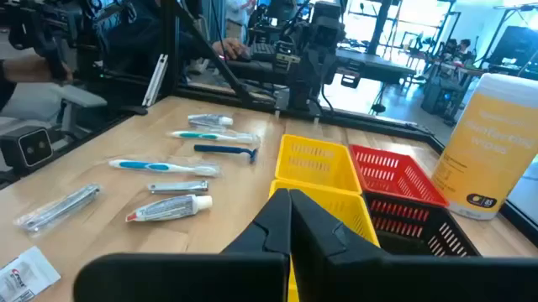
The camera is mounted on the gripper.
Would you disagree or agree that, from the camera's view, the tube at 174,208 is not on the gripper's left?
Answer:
Disagree.
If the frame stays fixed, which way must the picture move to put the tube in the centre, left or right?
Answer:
Right.
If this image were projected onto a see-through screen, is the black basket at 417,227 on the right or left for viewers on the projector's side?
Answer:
Right.
